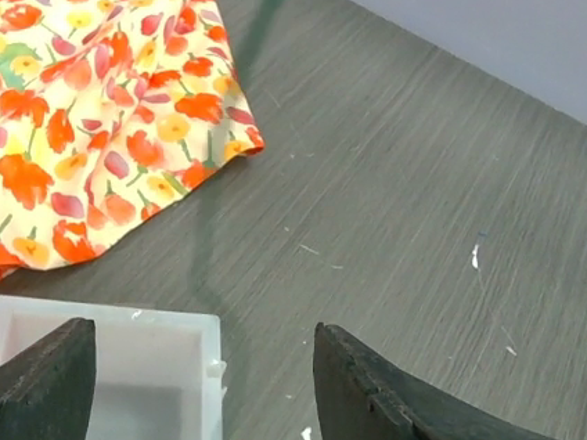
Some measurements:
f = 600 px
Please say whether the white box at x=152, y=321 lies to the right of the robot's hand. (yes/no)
no
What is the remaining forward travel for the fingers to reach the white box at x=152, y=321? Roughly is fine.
about 10 cm
